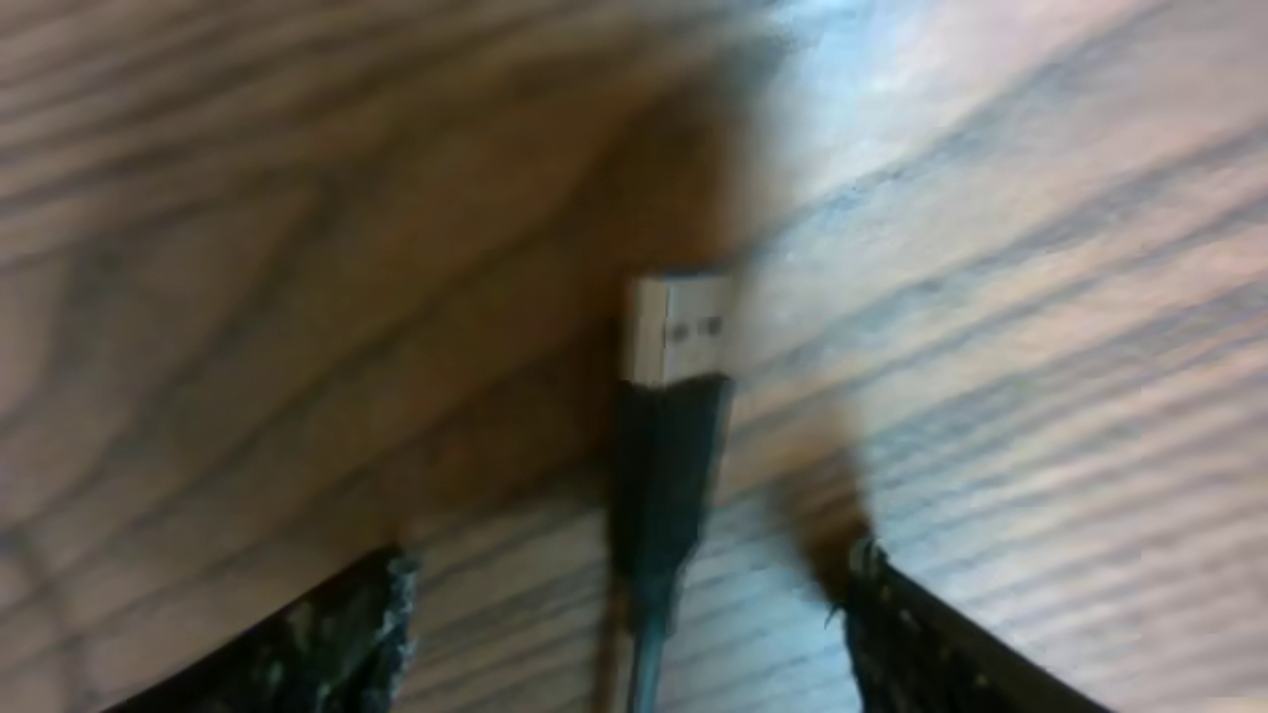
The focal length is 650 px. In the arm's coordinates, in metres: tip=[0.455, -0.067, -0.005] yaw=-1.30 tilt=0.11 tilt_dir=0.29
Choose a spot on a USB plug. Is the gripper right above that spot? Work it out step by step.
USB plug: at (676, 329)
Going straight down, the gripper lands at: (629, 585)
Error right in the image ≈ 0.006 m
Error up in the image ≈ 0.040 m
Image right, in the arm's axes = (cos(yaw), sin(yaw)) = (cos(-1.30), sin(-1.30)) = (0.267, -0.964)
Image up, in the arm's axes = (-sin(yaw), cos(yaw)) = (0.964, 0.267)
Move = error right × image right + error up × image up = 0.006 × (0.267, -0.964) + 0.040 × (0.964, 0.267) = (0.040, 0.005) m
New position = tip + move = (0.455, -0.067) + (0.040, 0.005) = (0.495, -0.062) m
Length of the move = √(0.040² + 0.005²) = 0.040 m
Lined up (within 0.02 m)? 0.040 ≥ 0.02, so no
